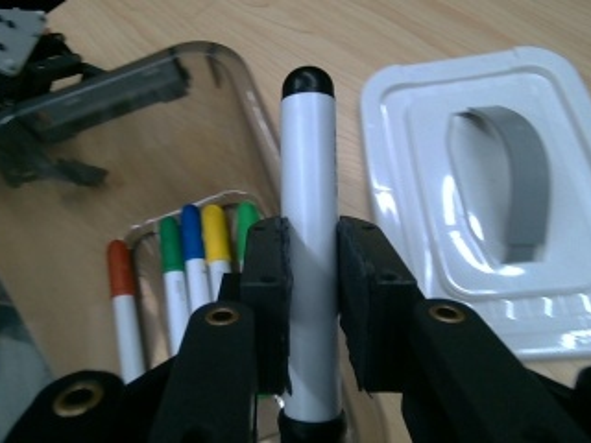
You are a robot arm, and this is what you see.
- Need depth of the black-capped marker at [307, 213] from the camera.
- About 10.0 cm.
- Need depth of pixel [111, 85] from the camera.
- About 21.8 cm.
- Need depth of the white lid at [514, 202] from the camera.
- About 25.2 cm.
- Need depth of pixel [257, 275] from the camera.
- About 7.6 cm.
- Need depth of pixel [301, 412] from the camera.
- About 9.2 cm.
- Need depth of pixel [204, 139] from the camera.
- About 28.2 cm.
